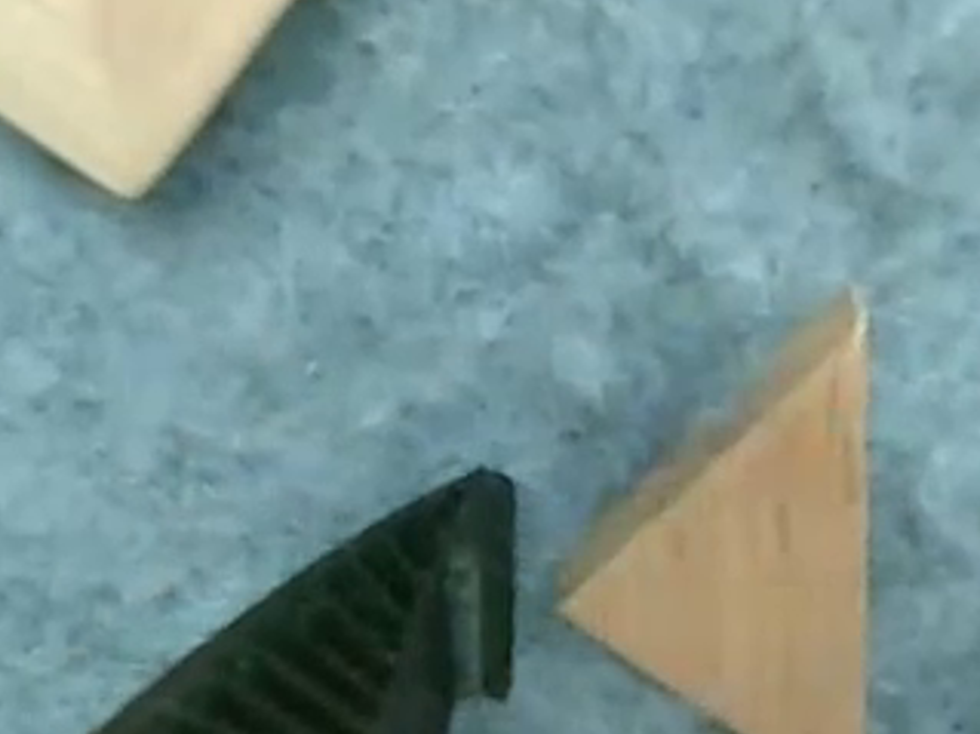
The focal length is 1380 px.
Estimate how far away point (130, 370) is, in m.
0.111
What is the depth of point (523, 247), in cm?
10.6
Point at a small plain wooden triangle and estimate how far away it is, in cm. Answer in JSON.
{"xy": [766, 575], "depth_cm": 11.3}
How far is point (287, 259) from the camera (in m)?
0.107
